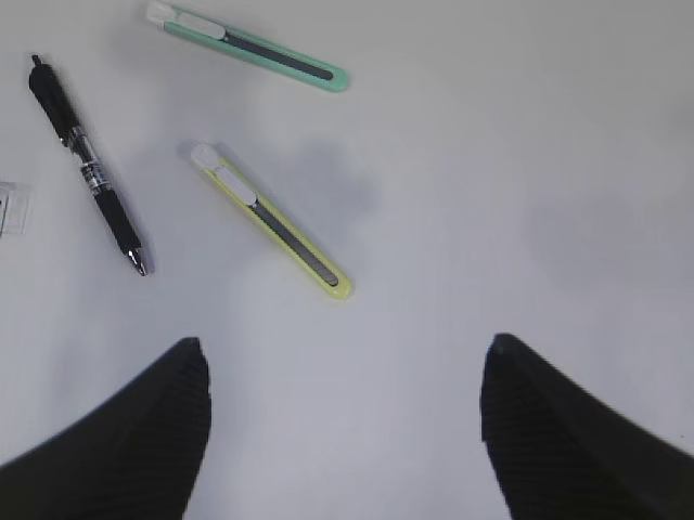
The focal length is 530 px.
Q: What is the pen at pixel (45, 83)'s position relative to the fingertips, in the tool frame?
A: 171 mm to the left, 26 mm up, 229 mm forward
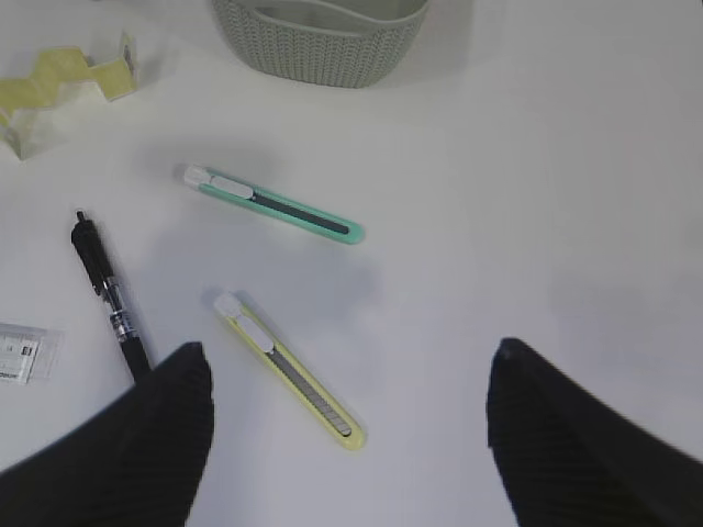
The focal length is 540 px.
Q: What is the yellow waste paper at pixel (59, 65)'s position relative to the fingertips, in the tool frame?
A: 193 mm to the left, 30 mm up, 296 mm forward
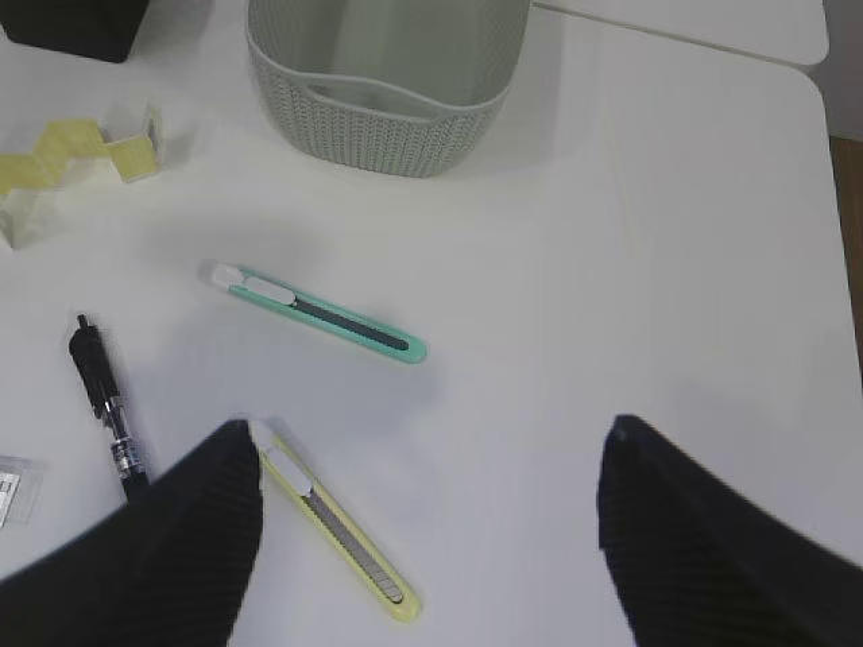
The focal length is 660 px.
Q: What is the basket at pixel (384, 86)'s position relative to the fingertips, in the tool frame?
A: 17 mm to the left, 31 mm up, 255 mm forward
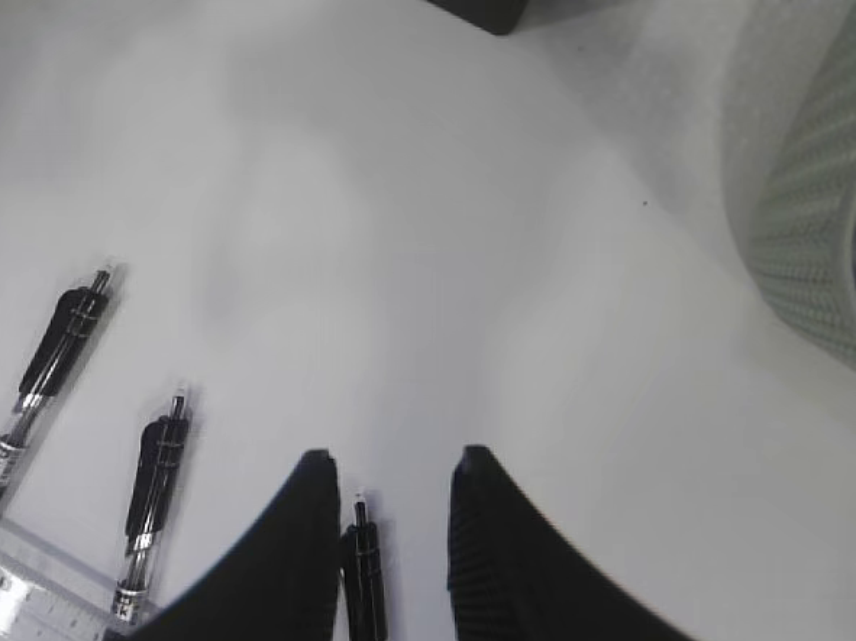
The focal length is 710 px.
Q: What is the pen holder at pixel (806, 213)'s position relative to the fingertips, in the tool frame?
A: 111 mm to the right, 21 mm up, 79 mm forward
